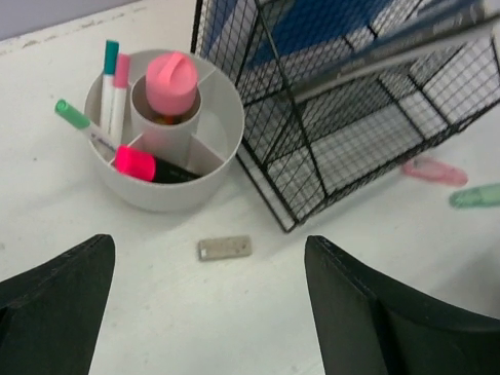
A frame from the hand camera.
Suppose a depth sensor read the green clip located at (482,194) as exactly as far away as the pink-capped bottle located at (169,85), and the reading for the pink-capped bottle located at (169,85) was accurate. Was the reading for the green clip located at (482,194) too low or too high?
A) too high
B) too low
-> B) too low
Sweeping a sheet leftward across the whole view, which ends up covered last: the green clip located at (482,194) or the pink-capped bottle located at (169,85)?
A) the pink-capped bottle
B) the green clip
-> A) the pink-capped bottle
Poking the green clip located at (482,194) so it moves toward the image's vertical centre line: right or left side?
A) right
B) left
-> A) right
A vertical partition drawn in the image halfway between the pink clip located at (434,170) and the pink-capped bottle located at (169,85) splits the picture in two. Which part holds the pink-capped bottle located at (169,85): left or right?
A) left
B) right
-> A) left
Suppose the lens faces north horizontally: is the pink clip located at (434,170) more to the east or west of the image centre?
A) west
B) east
-> B) east
